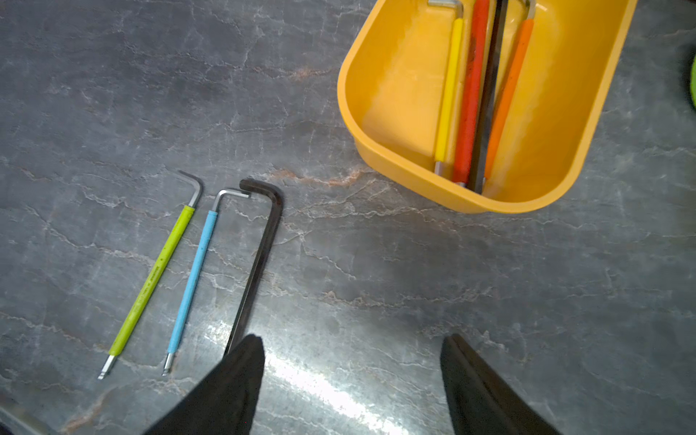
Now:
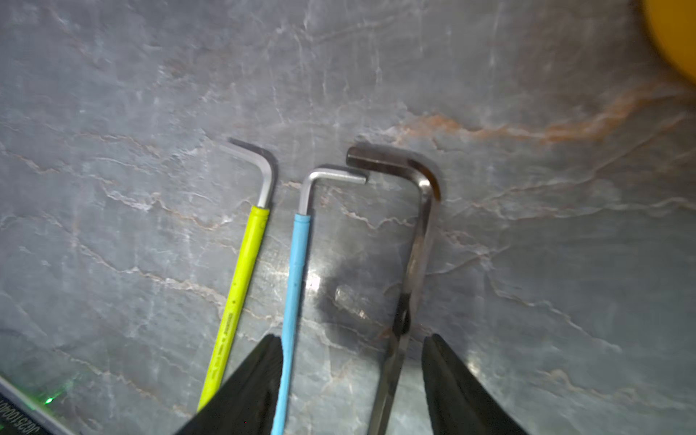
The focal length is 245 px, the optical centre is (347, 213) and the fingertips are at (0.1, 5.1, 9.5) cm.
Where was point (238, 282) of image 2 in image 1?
[167, 247]
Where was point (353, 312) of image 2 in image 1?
[234, 266]
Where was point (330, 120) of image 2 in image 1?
[236, 167]
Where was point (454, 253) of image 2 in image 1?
[288, 234]
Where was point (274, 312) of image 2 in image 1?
[186, 269]
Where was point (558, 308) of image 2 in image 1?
[331, 259]
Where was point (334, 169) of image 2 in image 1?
[234, 190]
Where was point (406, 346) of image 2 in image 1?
[259, 282]
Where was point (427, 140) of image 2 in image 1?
[280, 180]
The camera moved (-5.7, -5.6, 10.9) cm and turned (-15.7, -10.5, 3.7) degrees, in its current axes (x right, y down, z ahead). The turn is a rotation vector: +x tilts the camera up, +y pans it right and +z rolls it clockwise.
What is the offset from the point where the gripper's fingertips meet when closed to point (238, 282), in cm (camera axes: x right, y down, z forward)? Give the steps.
In image 1: (167, 247)
Lens distortion: small
With the camera's turn undone = (167, 247) rotated by (15.7, 10.5, -3.7) degrees = (230, 188)
Parallax in y = 188 − 282 = -94 px
Pixels from centre = 188 − 213 = -25 px
Depth = (focal length × move down − pixels from centre × move ahead) ÷ parallax = (245 × (-5.6) − (-25) × 10.9) ÷ (-94) = (-1372 − (-272.5)) ÷ (-94) = -1099.5 ÷ (-94) = 11.7 cm
Right of the camera ≈ -5.2 cm
Down from the camera ≈ 3.1 cm
Offset = (right, down, depth) − fingertips = (-5.2, 3.1, 11.7) − (0.1, 5.1, 9.5) = (-5.3, -2.0, 2.2) cm
Between the fingers? no
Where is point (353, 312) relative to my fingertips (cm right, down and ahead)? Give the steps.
In image 1: (234, 266)
Lens distortion: small
With the camera's turn undone = (234, 266) rotated by (15.7, 10.5, -3.7) degrees = (288, 202)
Parallax in y = 202 − 312 = -110 px
Pixels from centre = 202 − 213 = -11 px
Depth = (focal length × move down − pixels from centre × move ahead) ÷ parallax = (245 × (-5.6) − (-11) × 10.9) ÷ (-110) = (-1372 − (-119.9)) ÷ (-110) = -1252.1 ÷ (-110) = 11.4 cm
Right of the camera ≈ 0.3 cm
Down from the camera ≈ 4.3 cm
Offset = (right, down, depth) − fingertips = (0.3, 4.3, 11.4) − (0.1, 5.1, 9.5) = (0.2, -0.8, 1.9) cm
Between the fingers? no
